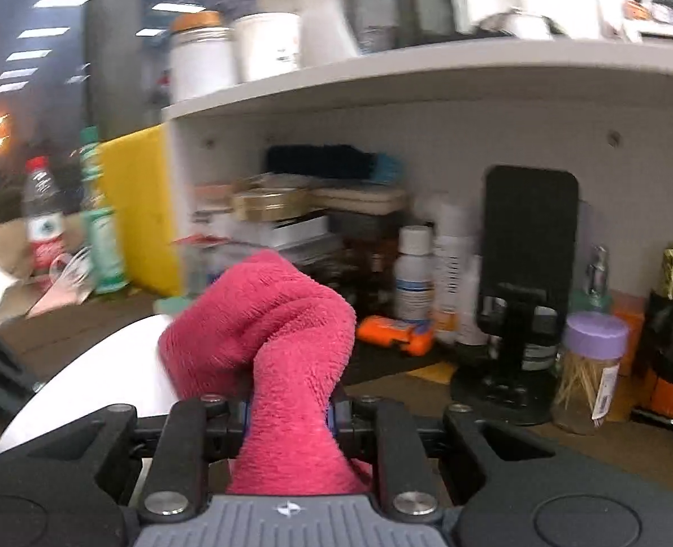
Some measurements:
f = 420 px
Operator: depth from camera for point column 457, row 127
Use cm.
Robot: Around 40.4 cm.
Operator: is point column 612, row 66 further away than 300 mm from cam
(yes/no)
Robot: No
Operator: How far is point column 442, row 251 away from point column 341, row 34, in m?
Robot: Close to 0.273 m.
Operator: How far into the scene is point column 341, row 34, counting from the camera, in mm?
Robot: 426 mm from the camera.
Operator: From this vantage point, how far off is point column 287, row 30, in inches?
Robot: Looks like 15.6 in.
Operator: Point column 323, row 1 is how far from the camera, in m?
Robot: Point column 323, row 1 sits about 0.409 m away.
